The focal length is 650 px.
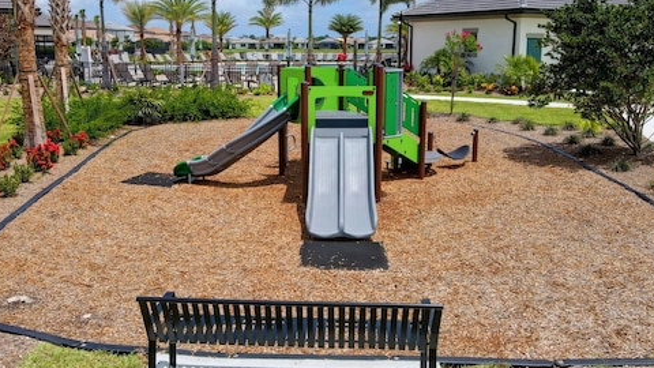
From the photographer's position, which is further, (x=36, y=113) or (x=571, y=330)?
(x=36, y=113)

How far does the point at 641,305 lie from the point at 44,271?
18.3ft

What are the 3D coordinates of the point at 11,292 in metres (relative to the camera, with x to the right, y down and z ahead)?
(-2.86, 0.98, 5.87)

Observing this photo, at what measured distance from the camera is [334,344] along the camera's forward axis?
4051 millimetres

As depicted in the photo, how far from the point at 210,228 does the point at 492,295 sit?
3575 mm

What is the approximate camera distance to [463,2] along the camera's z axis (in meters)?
28.6

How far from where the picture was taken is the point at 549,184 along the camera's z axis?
10127mm

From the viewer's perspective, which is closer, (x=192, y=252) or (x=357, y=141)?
(x=192, y=252)

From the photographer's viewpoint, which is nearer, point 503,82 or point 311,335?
point 311,335

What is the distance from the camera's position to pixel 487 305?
18.6ft

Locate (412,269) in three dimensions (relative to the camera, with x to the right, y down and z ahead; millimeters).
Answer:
(858, 857, 6539)

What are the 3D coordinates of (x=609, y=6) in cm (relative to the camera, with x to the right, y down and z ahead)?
(510, -321, 1163)

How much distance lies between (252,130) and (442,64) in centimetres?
1541

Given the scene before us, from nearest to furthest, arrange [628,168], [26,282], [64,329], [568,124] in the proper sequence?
1. [64,329]
2. [26,282]
3. [628,168]
4. [568,124]

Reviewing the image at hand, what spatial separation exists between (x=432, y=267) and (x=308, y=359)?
7.69 feet

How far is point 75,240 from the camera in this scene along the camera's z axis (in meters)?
7.35

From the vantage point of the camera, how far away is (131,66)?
31.2 metres

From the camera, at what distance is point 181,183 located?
1019 centimetres

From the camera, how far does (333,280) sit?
6206 mm

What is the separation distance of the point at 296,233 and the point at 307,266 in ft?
3.78

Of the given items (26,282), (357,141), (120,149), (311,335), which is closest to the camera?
(311,335)

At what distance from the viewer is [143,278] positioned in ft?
20.5

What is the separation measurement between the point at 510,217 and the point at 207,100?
11.0 m
